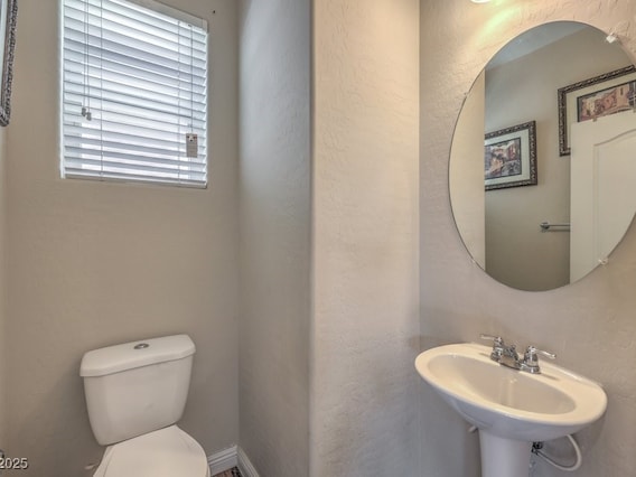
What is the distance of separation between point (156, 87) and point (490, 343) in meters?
1.89

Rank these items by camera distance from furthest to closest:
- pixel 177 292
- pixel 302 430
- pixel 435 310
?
1. pixel 177 292
2. pixel 435 310
3. pixel 302 430

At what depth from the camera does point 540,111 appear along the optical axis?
99 cm

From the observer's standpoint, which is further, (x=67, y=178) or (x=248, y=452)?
(x=248, y=452)

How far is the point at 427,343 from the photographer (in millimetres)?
1301

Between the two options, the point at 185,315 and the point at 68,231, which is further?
the point at 185,315

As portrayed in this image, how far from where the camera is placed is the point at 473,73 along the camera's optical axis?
114 cm

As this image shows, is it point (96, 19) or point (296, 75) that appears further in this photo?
point (96, 19)

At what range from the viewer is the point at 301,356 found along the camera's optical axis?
108 cm

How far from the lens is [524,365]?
35.8 inches

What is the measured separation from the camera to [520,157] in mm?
1038

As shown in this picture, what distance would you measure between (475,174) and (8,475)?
2168 millimetres

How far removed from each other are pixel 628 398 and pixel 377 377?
2.39 ft

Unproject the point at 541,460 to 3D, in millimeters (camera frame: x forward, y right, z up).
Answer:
(949, 725, -721)

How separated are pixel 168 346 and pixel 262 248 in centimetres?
60

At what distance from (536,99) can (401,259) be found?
0.74 m

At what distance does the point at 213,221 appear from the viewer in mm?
1612

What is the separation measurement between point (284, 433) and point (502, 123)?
146cm

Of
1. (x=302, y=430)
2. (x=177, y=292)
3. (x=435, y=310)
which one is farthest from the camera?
(x=177, y=292)

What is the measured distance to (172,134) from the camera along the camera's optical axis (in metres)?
1.53

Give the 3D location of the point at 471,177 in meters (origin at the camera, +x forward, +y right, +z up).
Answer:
(1.16, 0.61, 0.24)

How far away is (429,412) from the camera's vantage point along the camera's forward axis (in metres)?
1.30

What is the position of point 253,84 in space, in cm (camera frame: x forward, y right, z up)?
(147, -32, 76)
